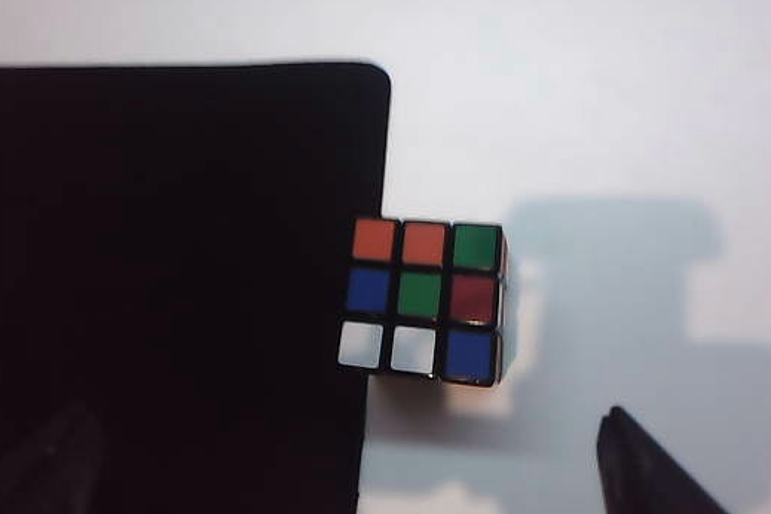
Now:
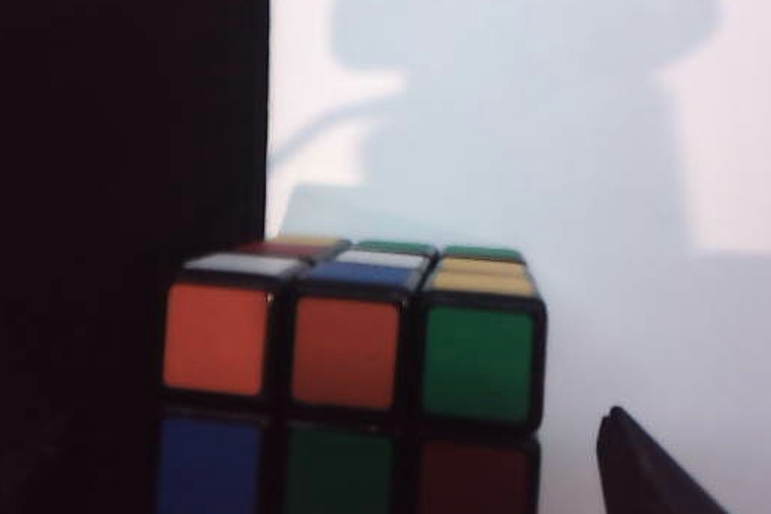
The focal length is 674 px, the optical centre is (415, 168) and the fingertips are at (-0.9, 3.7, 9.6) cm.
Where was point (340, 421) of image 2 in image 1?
[421, 270]
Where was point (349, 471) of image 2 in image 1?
[424, 289]
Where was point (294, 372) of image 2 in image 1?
[403, 250]
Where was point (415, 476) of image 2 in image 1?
[450, 290]
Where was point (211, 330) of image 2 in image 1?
[372, 236]
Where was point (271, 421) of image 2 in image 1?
[394, 270]
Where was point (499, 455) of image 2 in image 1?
[483, 280]
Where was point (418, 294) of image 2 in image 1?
[453, 223]
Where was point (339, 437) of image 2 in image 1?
[420, 275]
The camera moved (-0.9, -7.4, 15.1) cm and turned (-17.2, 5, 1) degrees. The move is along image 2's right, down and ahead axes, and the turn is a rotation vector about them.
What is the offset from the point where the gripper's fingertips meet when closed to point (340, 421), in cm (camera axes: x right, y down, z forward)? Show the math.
Match in image 1: (421, 270)
Lens distortion: small
Corrected for the turn = (421, 270) rotated by (17.2, -5, -1) degrees = (362, 66)
Disparity in y = 66 − 421 = -355 px
Pixels from centre = 66 − 168 = -102 px
Depth = (focal length × move down − pixels from centre × move ahead) ÷ disparity = (674 × (-7.4) − (-102) × 15.1) ÷ (-355) = (-4987.6 − (-1540.2)) ÷ (-355) = -3447.4 ÷ (-355) = 9.7 cm
Right of the camera = (x − centre x) × depth ÷ focal length = (340 − 415) × 9.7 ÷ 674 = -1.1 cm
Down from the camera = (y − centre y) × depth ÷ focal length = (421 − 168) × 9.7 ÷ 674 = 3.6 cm
From the fingertips = (right, down, depth) − fingertips = (-1.1, 3.6, 9.7) − (-0.9, 3.7, 9.6) = (-0.2, -0.1, 0.1) cm
Would the fingertips close on that exact spot? yes
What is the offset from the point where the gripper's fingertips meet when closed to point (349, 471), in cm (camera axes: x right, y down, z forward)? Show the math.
Match in image 1: (424, 289)
Lens distortion: small
Corrected for the turn = (424, 289) rotated by (17.2, -5, -1) degrees = (365, 85)
Disparity in y = 85 − 471 = -386 px
Pixels from centre = 85 − 168 = -83 px
Depth = (focal length × move down − pixels from centre × move ahead) ÷ disparity = (674 × (-7.4) − (-83) × 15.1) ÷ (-386) = (-4987.6 − (-1253.3)) ÷ (-386) = -3734.3 ÷ (-386) = 9.7 cm
Right of the camera = (x − centre x) × depth ÷ focal length = (349 − 415) × 9.7 ÷ 674 = -0.9 cm
Down from the camera = (y − centre y) × depth ÷ focal length = (471 − 168) × 9.7 ÷ 674 = 4.4 cm
From the fingertips = (right, down, depth) − fingertips = (-0.9, 4.4, 9.7) − (-0.9, 3.7, 9.6) = (0.0, 0.7, 0.1) cm
Would the fingertips close on that exact spot? yes
